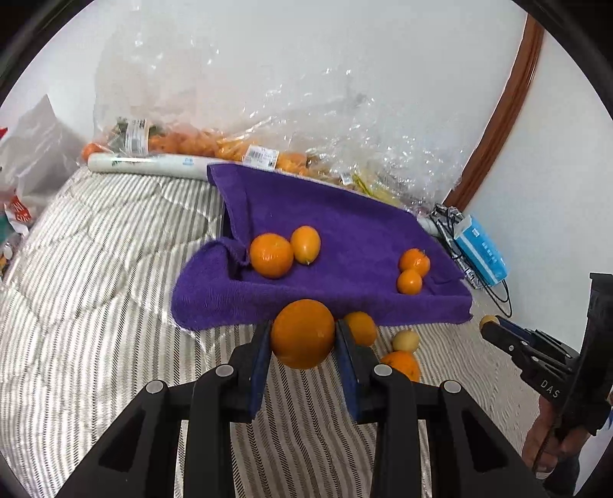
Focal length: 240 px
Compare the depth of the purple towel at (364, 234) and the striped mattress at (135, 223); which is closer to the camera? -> the striped mattress
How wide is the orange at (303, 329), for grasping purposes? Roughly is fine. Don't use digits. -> one inch
